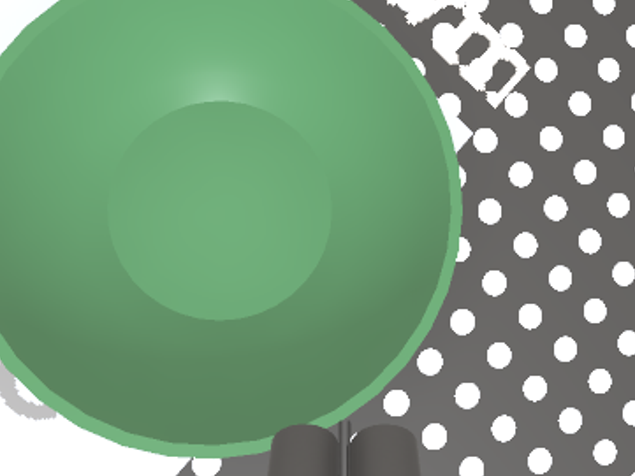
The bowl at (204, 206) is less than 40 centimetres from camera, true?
yes
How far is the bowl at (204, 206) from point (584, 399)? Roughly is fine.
roughly 13 centimetres
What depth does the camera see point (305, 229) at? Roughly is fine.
roughly 19 centimetres
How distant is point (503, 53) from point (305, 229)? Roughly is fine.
roughly 8 centimetres
